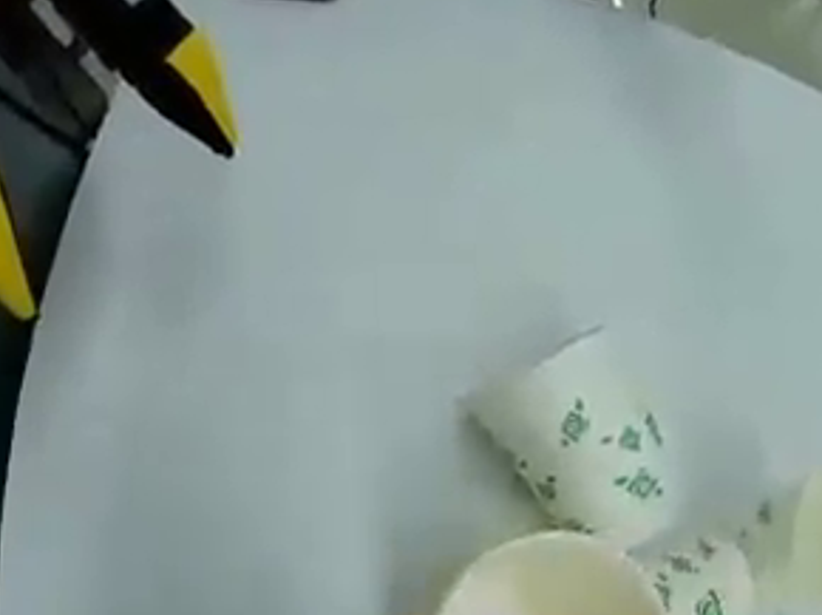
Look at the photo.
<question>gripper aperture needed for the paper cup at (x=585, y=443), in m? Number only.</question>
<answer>0.057</answer>
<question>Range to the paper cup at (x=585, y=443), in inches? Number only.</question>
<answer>8.4</answer>
